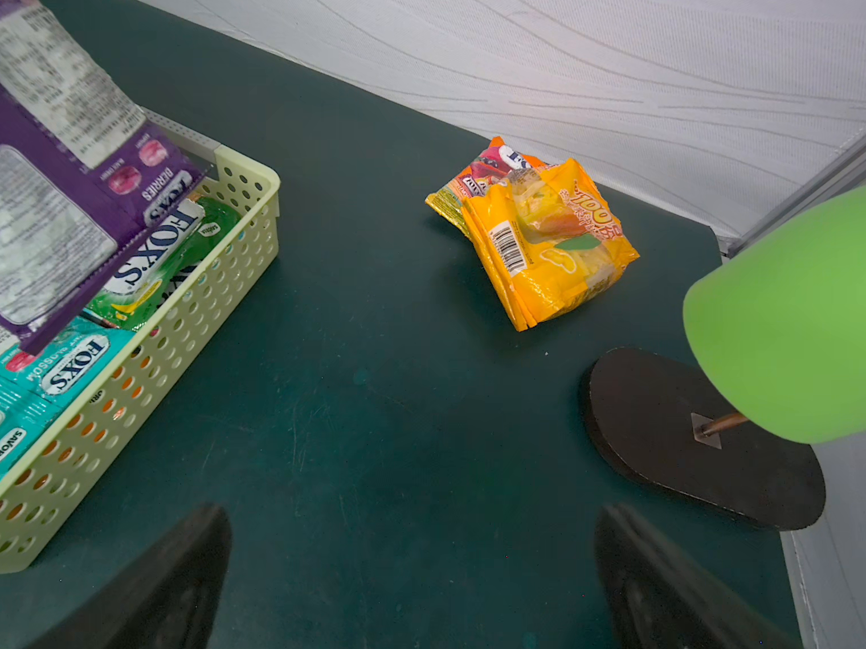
From the hand's current position, the basket near (15, 520) is to the left.
The side-to-side move that centers the gripper on the purple candy bag near (23, 179) is 8 inches left.
To grasp the yellow bag near (555, 250), the jaws have to slide right.
